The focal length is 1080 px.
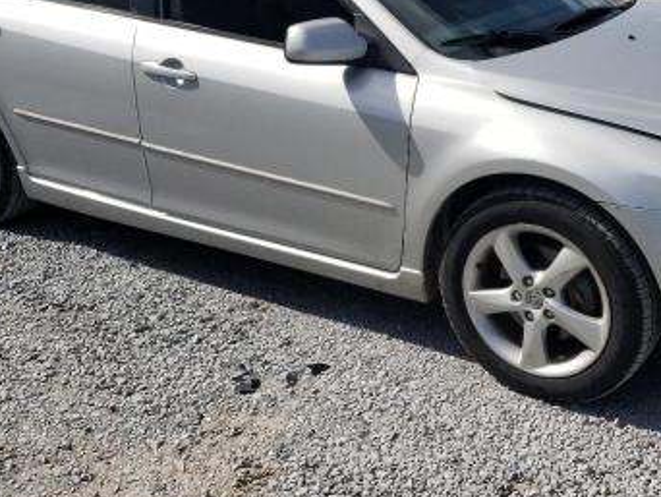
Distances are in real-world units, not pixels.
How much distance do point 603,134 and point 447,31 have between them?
781mm

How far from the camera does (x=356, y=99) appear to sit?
369 centimetres

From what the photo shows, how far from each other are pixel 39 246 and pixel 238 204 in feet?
4.50

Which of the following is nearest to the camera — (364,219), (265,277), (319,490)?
(319,490)

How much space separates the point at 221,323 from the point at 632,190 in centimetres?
179

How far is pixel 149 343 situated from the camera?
4.16 meters

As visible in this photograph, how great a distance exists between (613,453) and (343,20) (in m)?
1.68

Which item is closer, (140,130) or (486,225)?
(486,225)

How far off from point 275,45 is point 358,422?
1388 mm

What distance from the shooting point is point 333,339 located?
4.11 metres

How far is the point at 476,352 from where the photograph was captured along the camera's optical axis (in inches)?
146

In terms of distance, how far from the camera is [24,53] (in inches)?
182

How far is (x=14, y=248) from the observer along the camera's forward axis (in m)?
5.08

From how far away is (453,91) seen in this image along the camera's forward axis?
353 cm

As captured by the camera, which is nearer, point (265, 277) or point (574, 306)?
point (574, 306)

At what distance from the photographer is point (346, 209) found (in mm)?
3838

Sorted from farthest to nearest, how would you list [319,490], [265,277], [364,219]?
[265,277], [364,219], [319,490]

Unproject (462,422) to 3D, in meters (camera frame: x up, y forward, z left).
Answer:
(-0.56, 3.54, -0.43)

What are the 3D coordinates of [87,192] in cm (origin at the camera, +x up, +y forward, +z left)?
(24, 469, 103)

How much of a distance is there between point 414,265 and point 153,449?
1050 millimetres

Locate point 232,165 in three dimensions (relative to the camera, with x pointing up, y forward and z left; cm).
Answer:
(31, 408, 36)

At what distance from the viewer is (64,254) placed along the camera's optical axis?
4992 millimetres

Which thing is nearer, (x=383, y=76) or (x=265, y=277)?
(x=383, y=76)
